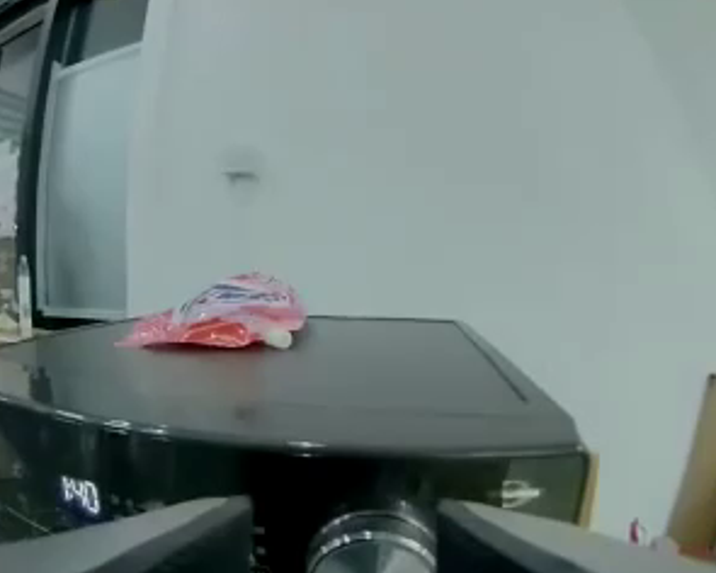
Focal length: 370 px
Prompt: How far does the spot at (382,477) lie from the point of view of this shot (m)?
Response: 0.152 m or so.

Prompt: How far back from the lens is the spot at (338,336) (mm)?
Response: Estimated at 450 mm.

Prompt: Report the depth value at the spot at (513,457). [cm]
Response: 15.0 cm from the camera.

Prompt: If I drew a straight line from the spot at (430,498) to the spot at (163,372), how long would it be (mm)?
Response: Approximately 227 mm.

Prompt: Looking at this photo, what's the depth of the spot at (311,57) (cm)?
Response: Somewhere near 91.1 cm.

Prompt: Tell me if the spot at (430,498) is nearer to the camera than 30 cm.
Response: yes

